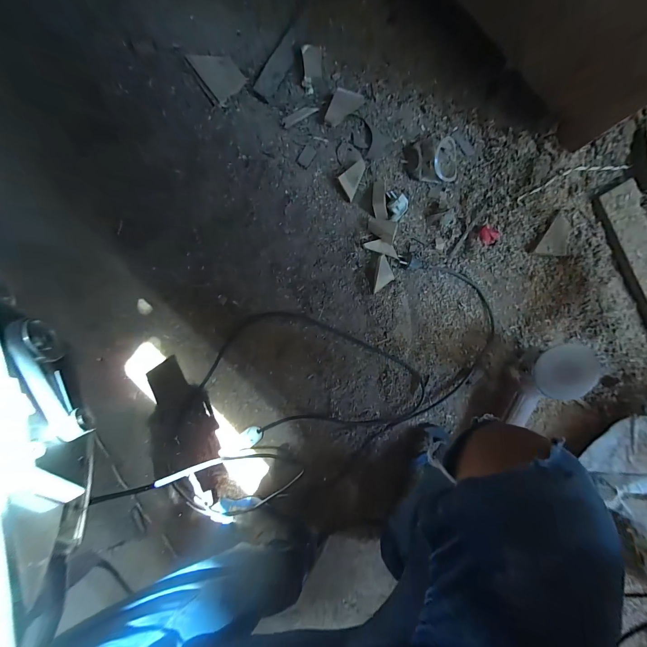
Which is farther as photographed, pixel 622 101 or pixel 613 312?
pixel 613 312

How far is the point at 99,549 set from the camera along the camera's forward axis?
597 mm

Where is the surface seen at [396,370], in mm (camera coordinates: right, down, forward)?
(151, 98, 566)

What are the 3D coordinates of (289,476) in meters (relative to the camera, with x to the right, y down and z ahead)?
(-0.071, 0.323, 0.573)

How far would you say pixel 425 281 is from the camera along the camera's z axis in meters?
0.549

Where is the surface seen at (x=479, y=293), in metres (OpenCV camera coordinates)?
(0.311, -0.059, 0.541)

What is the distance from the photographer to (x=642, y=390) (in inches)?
20.86

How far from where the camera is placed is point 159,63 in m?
0.521

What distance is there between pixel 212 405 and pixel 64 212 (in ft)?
2.262

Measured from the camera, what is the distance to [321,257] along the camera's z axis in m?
0.551

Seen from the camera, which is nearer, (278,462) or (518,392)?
(518,392)

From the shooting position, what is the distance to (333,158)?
1.736 ft

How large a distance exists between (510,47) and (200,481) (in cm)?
97.7

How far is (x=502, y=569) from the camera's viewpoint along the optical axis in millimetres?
188

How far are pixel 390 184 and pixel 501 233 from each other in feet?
0.760

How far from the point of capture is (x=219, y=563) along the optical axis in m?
0.411

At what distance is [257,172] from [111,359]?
0.512 m

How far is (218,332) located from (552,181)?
0.693 meters

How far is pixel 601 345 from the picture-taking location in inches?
20.82

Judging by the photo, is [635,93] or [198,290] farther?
[198,290]

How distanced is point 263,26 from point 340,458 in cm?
86.1
